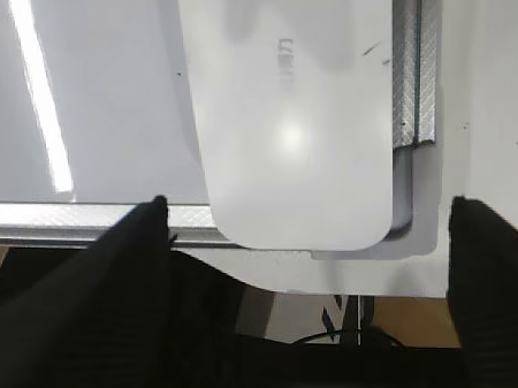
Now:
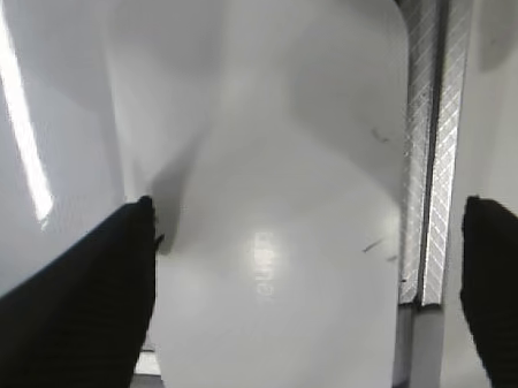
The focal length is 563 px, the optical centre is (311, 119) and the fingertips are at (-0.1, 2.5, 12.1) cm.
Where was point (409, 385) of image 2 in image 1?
[411, 223]
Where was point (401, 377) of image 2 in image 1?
[404, 217]
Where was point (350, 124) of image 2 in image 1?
out of view
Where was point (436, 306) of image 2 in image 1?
[431, 142]
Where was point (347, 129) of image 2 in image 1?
out of view
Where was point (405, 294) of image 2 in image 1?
[404, 136]
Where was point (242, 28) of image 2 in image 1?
out of view
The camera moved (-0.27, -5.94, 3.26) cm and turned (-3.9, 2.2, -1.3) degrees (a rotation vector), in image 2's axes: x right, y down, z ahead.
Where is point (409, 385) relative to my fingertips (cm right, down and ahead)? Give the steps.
In image 1: (411, 223)
Lens distortion: small
With the camera's turn undone = (411, 223) rotated by (3.9, -2.2, 1.3) degrees = (386, 185)
Parallax in y = 185 − 385 = -200 px
Pixels from centre = 185 − 119 = 66 px
Depth = (focal length × move down − pixels from centre × move ahead) / parallax = (563 × (-5.94) − 66 × 3.26) / (-200) = (-3344.22 − 215.16) / (-200) = -3559.38 / (-200) = 17.8 cm
Right of the camera = (x − centre x) × depth / focal length = (409 − 311) × 17.8 / 563 = 3.1 cm
Down from the camera = (y − centre y) × depth / focal length = (385 − 119) × 17.8 / 563 = 8.4 cm
From the fingertips = (right, down, depth) − fingertips = (3.1, 8.4, 17.8) − (-0.1, 2.5, 12.1) = (3.2, 5.9, 5.7) cm
Between the fingers? no
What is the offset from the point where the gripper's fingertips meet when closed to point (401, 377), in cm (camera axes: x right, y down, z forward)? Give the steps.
In image 1: (404, 217)
Lens distortion: small
With the camera's turn undone = (404, 217) rotated by (3.9, -2.2, 1.3) degrees = (379, 179)
Parallax in y = 179 − 377 = -198 px
Pixels from centre = 179 − 119 = 60 px
Depth = (focal length × move down − pixels from centre × move ahead) / parallax = (563 × (-5.94) − 60 × 3.26) / (-198) = (-3344.22 − 195.6) / (-198) = -3539.82 / (-198) = 17.9 cm
Right of the camera = (x − centre x) × depth / focal length = (401 − 311) × 17.9 / 563 = 2.9 cm
Down from the camera = (y − centre y) × depth / focal length = (377 − 119) × 17.9 / 563 = 8.2 cm
From the fingertips = (right, down, depth) − fingertips = (2.9, 8.2, 17.9) − (-0.1, 2.5, 12.1) = (3.0, 5.7, 5.8) cm
Between the fingers? no
